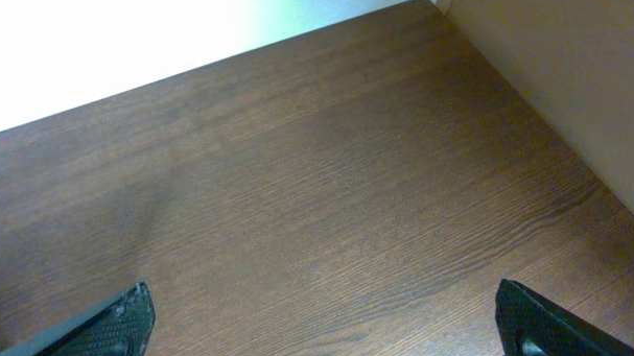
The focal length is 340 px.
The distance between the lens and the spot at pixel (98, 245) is 375 mm.
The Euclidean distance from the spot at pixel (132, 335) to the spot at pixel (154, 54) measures 448 mm.
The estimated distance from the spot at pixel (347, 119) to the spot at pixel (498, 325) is 394 mm.
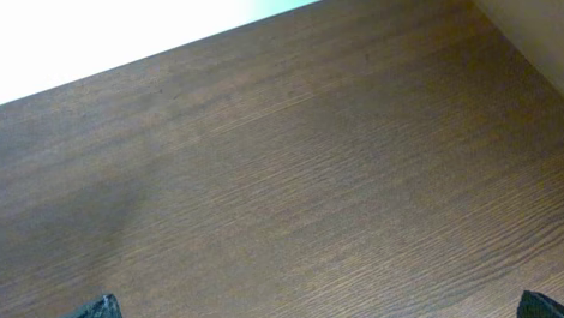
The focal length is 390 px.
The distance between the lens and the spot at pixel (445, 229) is 385 mm.
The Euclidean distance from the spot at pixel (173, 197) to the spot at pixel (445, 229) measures 284 mm.
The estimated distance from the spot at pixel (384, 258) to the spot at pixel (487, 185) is 145 mm.
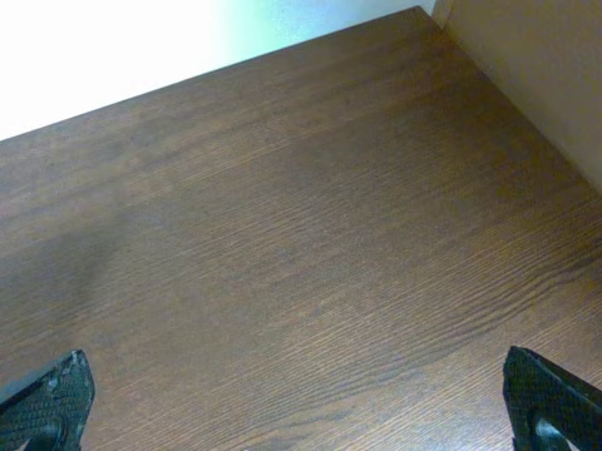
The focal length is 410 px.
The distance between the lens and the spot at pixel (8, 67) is 386 mm.
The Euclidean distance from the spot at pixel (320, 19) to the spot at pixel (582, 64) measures 306 mm.
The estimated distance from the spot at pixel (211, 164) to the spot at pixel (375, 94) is 225 mm.
